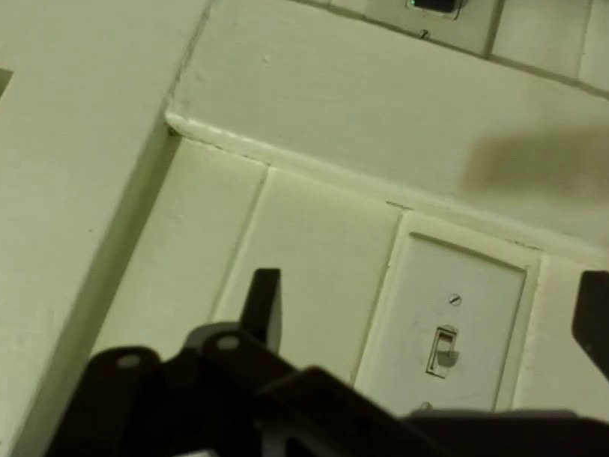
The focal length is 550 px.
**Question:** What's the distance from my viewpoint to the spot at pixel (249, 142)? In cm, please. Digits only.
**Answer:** 31.2

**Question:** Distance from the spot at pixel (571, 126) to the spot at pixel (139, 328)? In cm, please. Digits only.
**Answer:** 27.1

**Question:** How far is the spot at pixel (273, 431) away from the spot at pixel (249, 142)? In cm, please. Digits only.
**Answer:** 23.4

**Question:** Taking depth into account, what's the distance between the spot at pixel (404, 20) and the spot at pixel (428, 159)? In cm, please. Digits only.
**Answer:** 10.0

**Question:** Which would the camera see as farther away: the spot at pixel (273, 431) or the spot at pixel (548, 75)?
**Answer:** spot at pixel (548, 75)

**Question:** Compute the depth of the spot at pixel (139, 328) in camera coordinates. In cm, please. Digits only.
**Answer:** 29.6

